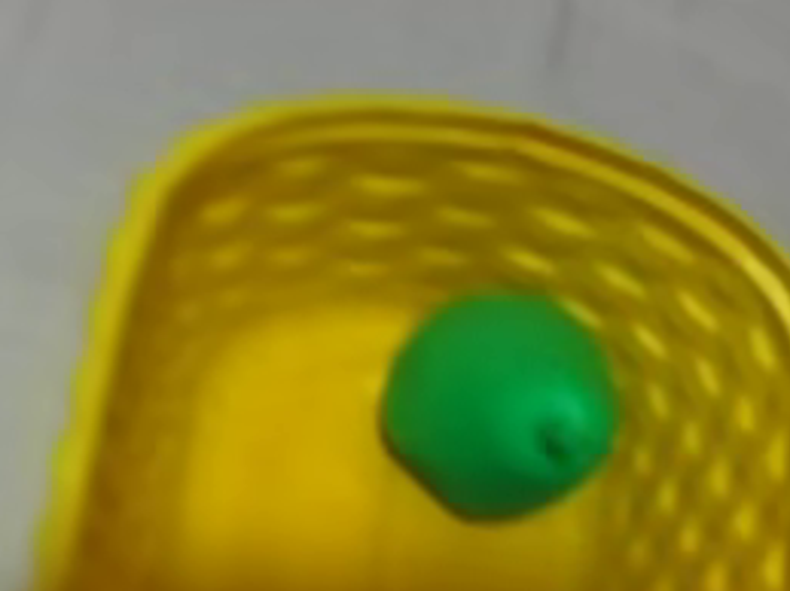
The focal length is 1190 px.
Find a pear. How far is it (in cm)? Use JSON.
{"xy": [498, 403], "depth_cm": 30.0}
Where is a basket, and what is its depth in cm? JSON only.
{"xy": [767, 281], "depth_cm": 28.3}
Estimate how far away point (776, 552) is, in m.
0.28
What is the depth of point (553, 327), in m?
0.31
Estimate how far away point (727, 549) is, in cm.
29.7
